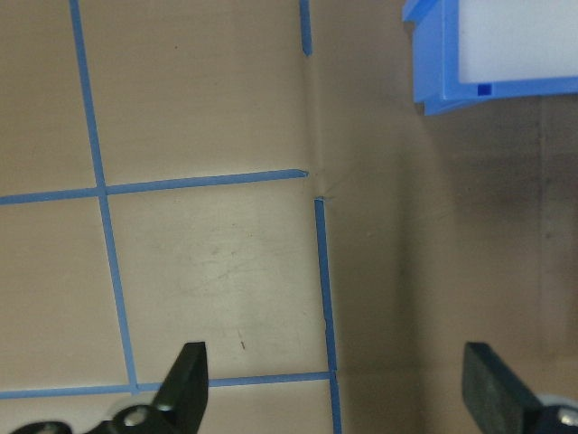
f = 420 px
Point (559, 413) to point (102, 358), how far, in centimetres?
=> 51.7 centimeters
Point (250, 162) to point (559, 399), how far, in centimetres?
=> 43.8 centimeters
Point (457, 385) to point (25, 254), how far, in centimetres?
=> 52.9 centimeters
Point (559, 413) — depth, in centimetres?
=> 9.9 centimeters
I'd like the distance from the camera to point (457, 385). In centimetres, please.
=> 48.7 centimeters
